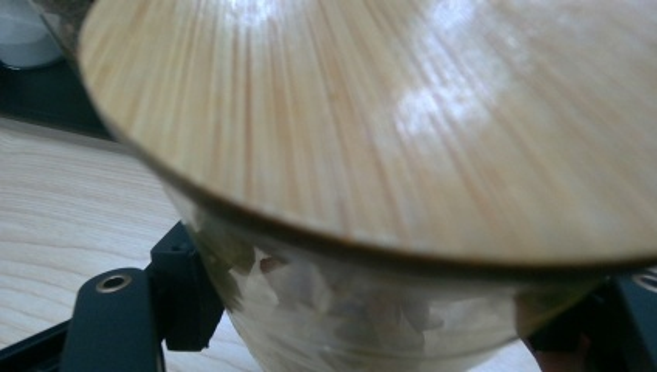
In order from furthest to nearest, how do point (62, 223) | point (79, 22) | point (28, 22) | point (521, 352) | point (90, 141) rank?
point (28, 22) > point (90, 141) > point (79, 22) > point (62, 223) > point (521, 352)

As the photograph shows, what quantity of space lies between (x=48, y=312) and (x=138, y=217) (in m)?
0.061

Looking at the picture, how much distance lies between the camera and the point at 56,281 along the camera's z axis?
17.5 cm

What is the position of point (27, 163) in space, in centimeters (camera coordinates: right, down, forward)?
(-20.2, -1.5, 22.5)

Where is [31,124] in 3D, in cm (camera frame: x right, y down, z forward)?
(-22.1, -4.5, 25.0)

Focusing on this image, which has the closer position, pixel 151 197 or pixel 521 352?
pixel 521 352

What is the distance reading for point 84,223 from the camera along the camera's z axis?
0.647 feet

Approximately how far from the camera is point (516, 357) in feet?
0.512

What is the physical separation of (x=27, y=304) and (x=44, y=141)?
0.126 m

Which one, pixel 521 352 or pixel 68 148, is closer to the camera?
pixel 521 352

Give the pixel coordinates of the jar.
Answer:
(388,155)

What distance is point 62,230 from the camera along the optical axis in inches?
7.63

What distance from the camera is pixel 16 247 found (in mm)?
187

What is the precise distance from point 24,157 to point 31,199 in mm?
43

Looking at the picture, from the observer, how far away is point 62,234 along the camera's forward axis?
192 millimetres

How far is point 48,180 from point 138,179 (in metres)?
0.057

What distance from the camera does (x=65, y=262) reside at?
0.596 ft

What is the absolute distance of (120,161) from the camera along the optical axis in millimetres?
228
